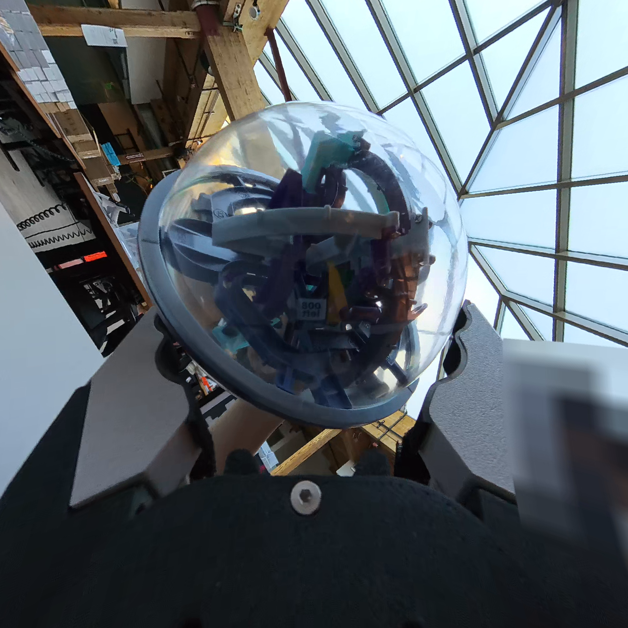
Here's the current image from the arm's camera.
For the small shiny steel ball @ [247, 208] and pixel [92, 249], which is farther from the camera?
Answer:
pixel [92, 249]
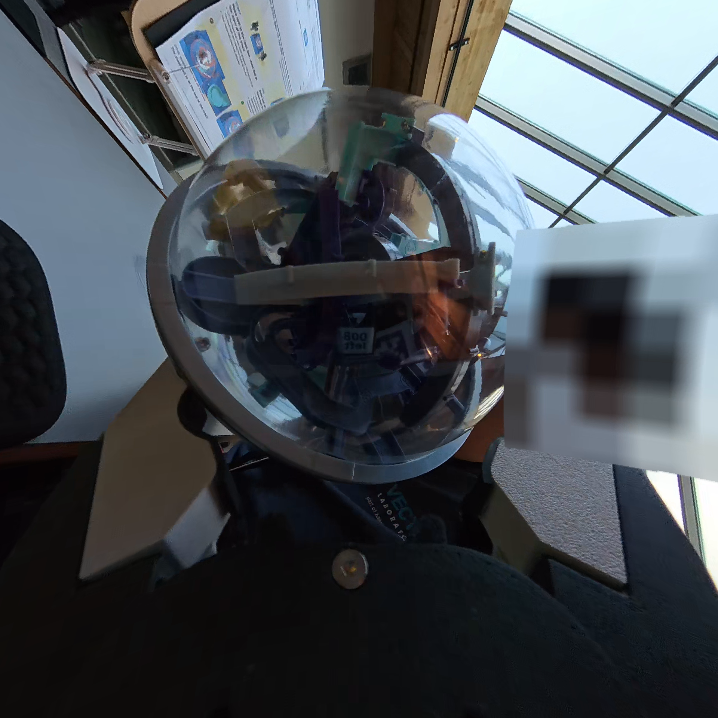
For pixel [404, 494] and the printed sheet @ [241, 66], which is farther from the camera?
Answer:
the printed sheet @ [241, 66]
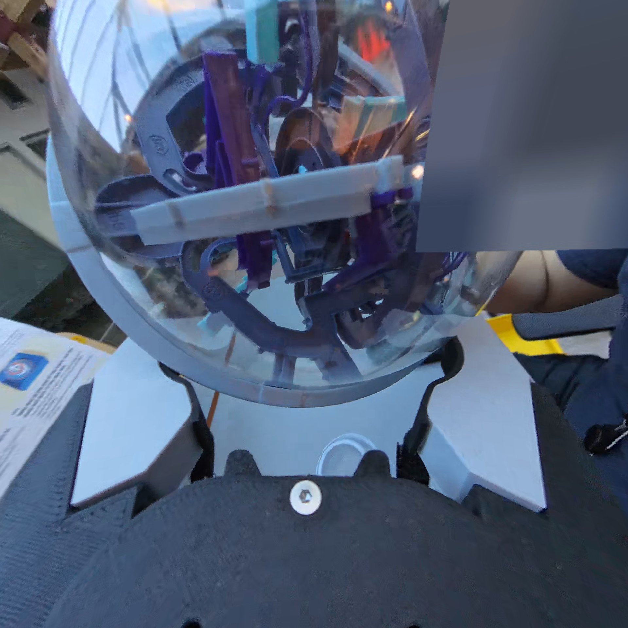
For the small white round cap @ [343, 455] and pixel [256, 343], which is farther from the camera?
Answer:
the small white round cap @ [343, 455]
